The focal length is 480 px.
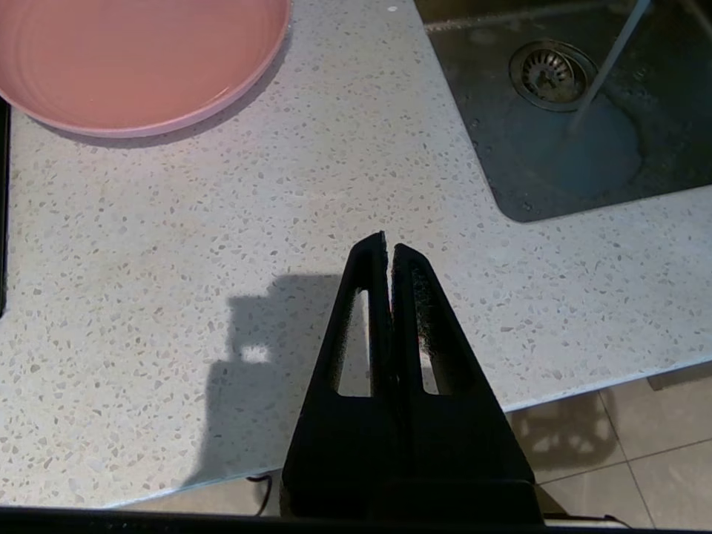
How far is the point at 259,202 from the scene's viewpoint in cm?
29.9

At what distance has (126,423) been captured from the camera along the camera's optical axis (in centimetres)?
24.6

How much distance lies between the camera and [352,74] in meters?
0.35

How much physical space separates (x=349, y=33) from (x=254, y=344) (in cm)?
24.3

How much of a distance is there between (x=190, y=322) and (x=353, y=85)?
0.644 ft

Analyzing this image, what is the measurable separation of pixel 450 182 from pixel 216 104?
0.15 metres

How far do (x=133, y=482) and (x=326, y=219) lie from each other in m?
0.18

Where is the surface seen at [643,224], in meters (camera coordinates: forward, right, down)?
(0.312, 0.180, -0.027)

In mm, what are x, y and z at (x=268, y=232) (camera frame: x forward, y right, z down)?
(292, -53, -20)

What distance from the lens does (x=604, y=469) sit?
1.00 meters

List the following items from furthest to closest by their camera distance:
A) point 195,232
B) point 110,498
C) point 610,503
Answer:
point 610,503, point 195,232, point 110,498

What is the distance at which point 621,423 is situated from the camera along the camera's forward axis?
3.407 feet

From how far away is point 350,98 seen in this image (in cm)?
33.7

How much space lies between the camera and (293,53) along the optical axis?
351 mm

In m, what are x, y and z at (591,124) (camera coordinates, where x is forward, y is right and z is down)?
(0.634, 0.300, -0.182)

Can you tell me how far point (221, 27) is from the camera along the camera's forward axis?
0.35 metres

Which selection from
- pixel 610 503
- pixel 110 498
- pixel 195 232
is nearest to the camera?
pixel 110 498

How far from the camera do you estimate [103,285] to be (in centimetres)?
27.2

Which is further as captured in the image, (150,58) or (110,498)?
(150,58)

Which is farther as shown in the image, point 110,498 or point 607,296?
point 607,296

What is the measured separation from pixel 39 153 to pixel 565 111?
59.7cm

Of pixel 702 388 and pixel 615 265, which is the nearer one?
pixel 615 265

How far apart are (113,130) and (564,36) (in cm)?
64.3
